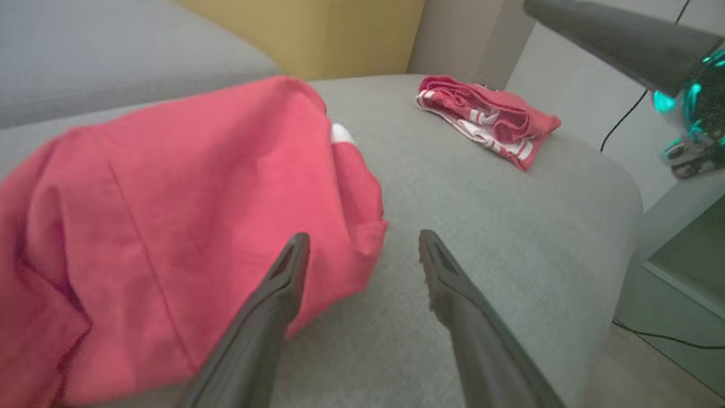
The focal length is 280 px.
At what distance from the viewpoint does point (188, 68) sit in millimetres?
487

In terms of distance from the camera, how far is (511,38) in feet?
2.357

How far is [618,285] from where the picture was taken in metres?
0.240

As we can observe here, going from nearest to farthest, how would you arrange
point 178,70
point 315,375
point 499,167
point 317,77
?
point 315,375
point 499,167
point 178,70
point 317,77

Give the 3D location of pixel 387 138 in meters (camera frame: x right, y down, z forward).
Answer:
(0.028, -0.073, 0.312)

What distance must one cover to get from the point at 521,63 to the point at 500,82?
8.5 centimetres

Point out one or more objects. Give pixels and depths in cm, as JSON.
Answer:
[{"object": "garment", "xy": [170, 226], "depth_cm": 10.5}]

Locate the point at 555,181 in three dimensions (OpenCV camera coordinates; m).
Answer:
(0.236, -0.027, 0.334)

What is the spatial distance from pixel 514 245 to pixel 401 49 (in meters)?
0.642

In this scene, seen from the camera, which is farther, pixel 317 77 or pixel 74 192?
pixel 317 77

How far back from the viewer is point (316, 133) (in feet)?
0.515

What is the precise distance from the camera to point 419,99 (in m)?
0.392

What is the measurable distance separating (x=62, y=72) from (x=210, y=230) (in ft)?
1.649

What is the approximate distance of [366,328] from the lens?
15.5 centimetres

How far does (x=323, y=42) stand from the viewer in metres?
0.581

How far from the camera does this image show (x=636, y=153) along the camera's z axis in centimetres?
68.4

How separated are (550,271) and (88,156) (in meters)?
0.301

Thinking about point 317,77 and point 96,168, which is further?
point 317,77
